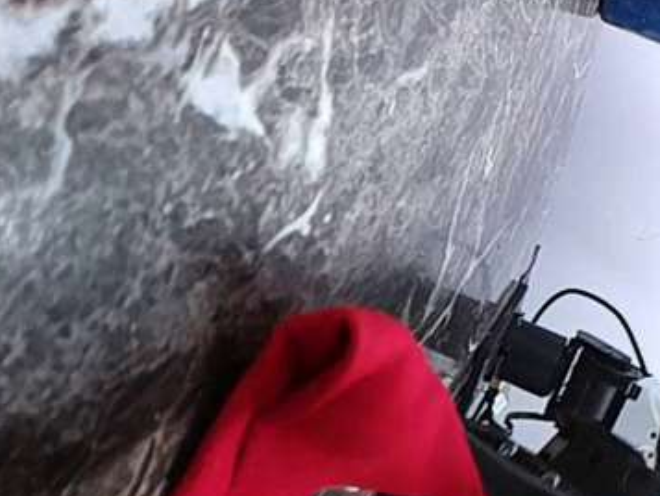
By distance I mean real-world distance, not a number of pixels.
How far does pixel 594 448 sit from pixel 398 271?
0.09 m

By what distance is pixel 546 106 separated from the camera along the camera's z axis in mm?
364

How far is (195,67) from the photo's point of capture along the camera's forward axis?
0.224 feet

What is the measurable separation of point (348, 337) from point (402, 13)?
0.06 m

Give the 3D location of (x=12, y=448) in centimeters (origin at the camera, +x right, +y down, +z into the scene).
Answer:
(-3.5, 2.2, 6.1)

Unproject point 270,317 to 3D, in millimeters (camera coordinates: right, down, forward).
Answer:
(-10, 12, 112)

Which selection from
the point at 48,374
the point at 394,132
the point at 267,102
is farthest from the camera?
the point at 394,132

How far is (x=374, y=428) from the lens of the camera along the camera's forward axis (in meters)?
0.11

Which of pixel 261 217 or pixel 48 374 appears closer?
pixel 48 374

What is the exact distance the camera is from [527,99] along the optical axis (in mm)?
288

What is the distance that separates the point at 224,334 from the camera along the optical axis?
0.321 feet

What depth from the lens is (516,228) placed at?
0.44 meters

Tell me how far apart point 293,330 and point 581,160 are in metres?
0.70

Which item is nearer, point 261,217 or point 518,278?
point 261,217

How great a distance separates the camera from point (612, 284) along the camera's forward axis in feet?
2.42

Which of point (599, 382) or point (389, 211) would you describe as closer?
point (389, 211)

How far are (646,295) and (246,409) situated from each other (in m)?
0.74

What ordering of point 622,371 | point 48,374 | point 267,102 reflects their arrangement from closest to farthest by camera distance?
point 48,374 < point 267,102 < point 622,371

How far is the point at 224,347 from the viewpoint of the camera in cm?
10.0

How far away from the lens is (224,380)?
0.10 meters

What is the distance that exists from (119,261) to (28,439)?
0.075 ft

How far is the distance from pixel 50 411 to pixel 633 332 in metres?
0.79

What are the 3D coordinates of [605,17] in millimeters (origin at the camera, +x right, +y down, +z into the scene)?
(245, -205, 505)
